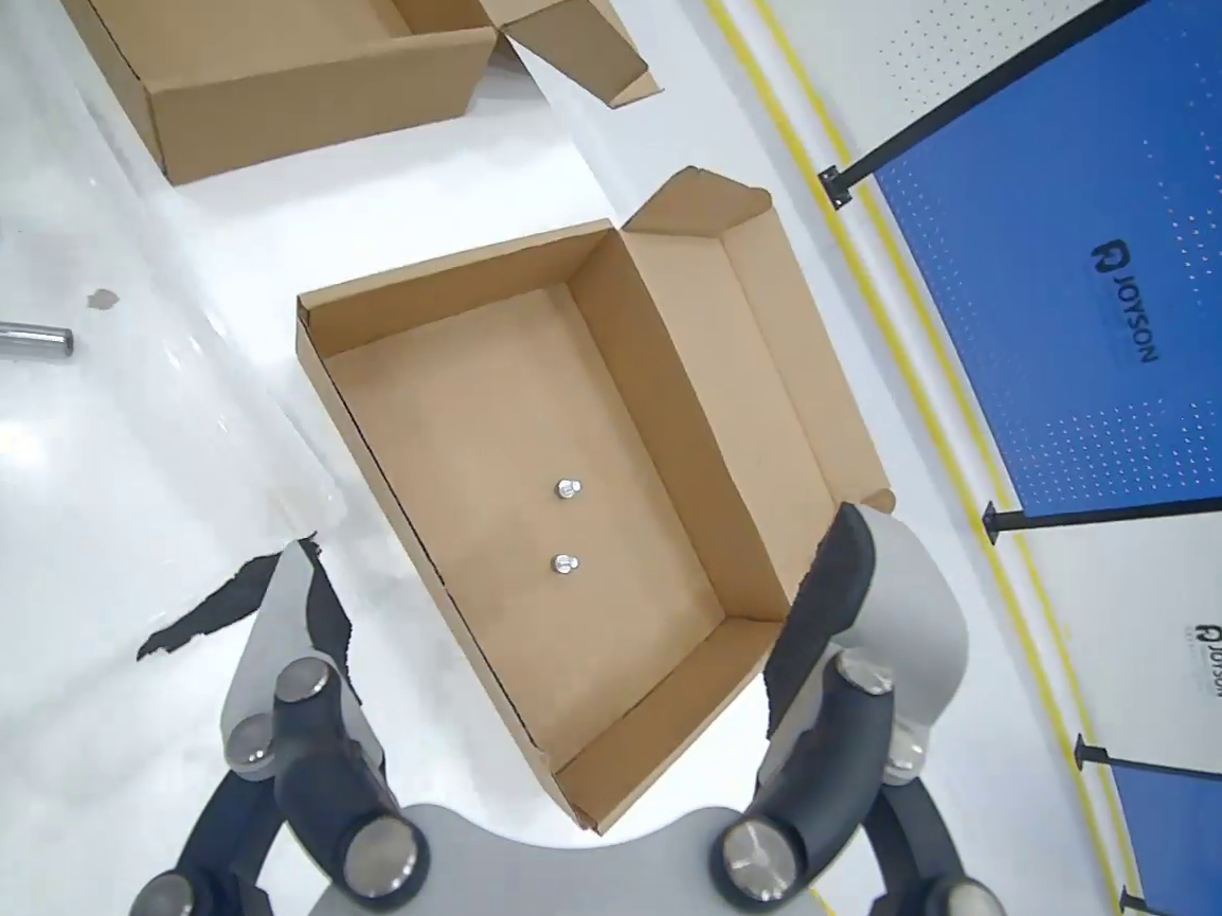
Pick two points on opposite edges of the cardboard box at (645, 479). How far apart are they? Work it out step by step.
Actual span ≈ 33.1 cm
Edge pixels: (514, 241), (753, 674)
Span in the image = √((753 - 514)² + (674 - 241)²) = 495 px
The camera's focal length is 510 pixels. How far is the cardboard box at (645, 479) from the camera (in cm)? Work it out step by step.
Depth = focal length · actual span / span in the image = 510 · 33.1 / 495 = 34.1 cm
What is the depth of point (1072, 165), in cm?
124.0
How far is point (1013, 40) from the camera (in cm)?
116.3
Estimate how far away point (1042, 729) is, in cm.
210.1
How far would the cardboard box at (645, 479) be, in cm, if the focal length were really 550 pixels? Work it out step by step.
Depth = focal length · actual span / span in the image = 550 · 33.1 / 495 = 36.8 cm
